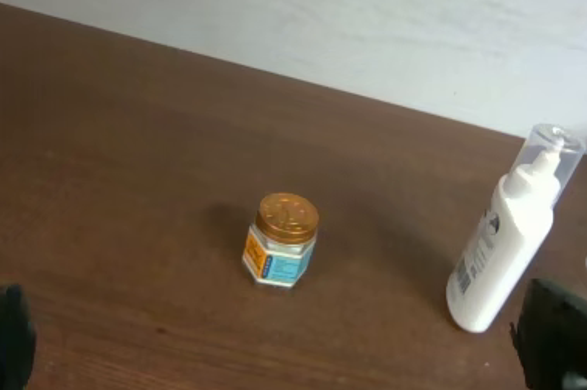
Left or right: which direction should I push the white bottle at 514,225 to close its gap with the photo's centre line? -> Left.
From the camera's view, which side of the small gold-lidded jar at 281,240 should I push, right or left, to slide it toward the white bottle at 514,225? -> Left.
